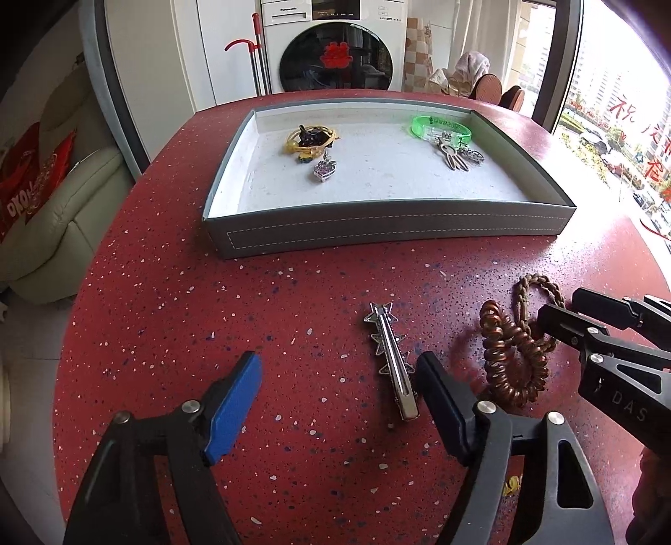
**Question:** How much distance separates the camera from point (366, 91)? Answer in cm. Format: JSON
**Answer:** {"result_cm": 37.9}

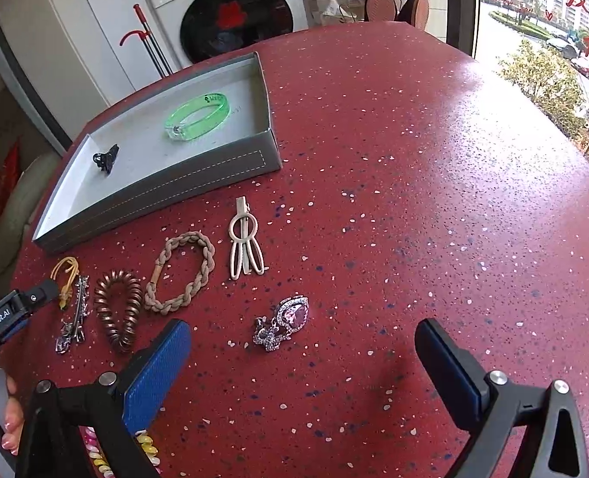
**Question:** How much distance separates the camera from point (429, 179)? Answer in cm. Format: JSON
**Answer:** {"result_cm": 16.5}

